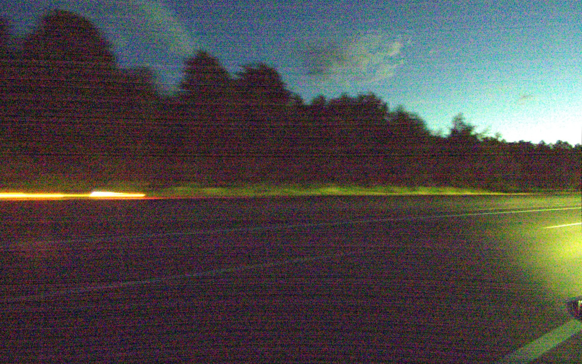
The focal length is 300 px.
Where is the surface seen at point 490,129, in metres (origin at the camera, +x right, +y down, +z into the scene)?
(35.66, -9.55, 53.95)

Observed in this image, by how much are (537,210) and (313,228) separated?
16232 mm

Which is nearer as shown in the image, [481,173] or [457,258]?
[457,258]

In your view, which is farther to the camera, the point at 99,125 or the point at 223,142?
the point at 223,142

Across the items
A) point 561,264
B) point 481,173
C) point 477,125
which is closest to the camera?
point 561,264

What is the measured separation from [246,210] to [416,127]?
1615 inches

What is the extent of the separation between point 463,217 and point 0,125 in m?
35.2

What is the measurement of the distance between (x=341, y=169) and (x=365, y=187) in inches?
166

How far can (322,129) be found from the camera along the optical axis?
38.0m

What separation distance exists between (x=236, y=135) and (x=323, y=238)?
25.7 m

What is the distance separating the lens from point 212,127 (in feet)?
100

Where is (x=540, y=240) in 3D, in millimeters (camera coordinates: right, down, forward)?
(6870, 1500, 8290)

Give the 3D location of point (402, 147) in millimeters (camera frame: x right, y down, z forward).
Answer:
(16482, -5294, 45052)

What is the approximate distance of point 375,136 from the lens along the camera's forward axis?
142ft

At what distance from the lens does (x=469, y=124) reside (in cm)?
5629

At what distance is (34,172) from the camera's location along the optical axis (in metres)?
25.0

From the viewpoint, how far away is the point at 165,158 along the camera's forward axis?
3082 cm

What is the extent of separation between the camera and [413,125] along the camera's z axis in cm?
4564

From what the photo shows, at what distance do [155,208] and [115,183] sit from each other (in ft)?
72.9

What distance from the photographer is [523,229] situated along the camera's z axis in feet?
33.9

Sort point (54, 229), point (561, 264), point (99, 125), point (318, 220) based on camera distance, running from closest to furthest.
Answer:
point (561, 264)
point (54, 229)
point (318, 220)
point (99, 125)

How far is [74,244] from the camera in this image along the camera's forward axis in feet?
21.8

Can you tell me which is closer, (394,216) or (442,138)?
(394,216)
